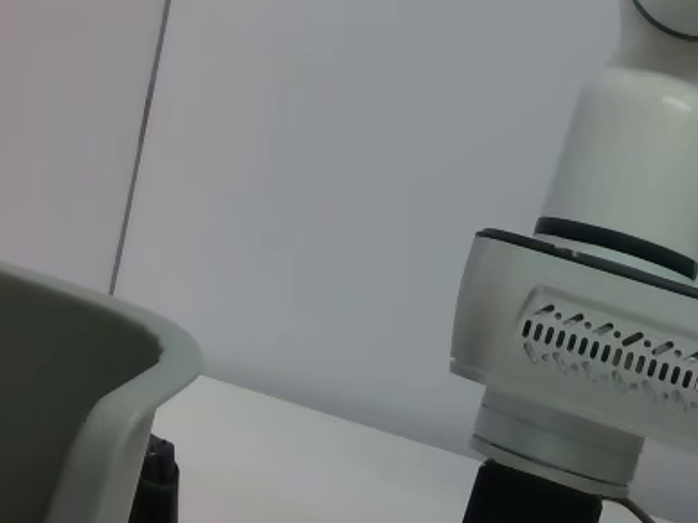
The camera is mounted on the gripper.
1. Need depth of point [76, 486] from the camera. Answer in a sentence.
The estimated depth of point [76, 486] from the camera is 20.6 cm.
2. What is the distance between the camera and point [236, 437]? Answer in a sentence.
The z-distance from the camera to point [236, 437] is 73.5 cm.
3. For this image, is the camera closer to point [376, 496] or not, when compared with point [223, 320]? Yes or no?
Yes.
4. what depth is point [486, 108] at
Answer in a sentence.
Measured from the camera, point [486, 108] is 78.4 cm away.
